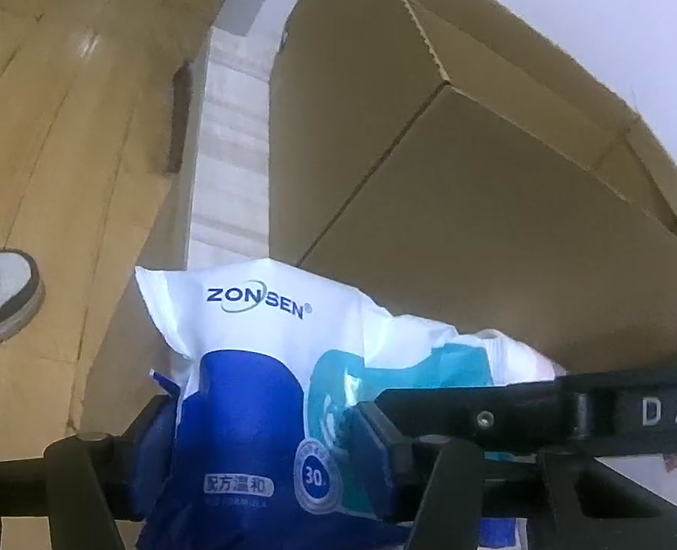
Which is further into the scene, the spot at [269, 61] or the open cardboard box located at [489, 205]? the spot at [269, 61]
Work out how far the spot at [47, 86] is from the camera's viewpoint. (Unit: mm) 946 millimeters
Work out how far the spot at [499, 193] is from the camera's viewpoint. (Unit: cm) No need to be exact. 20 centimeters
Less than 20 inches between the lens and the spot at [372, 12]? yes
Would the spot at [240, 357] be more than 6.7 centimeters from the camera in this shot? yes
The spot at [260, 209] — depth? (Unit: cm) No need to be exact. 27 centimeters
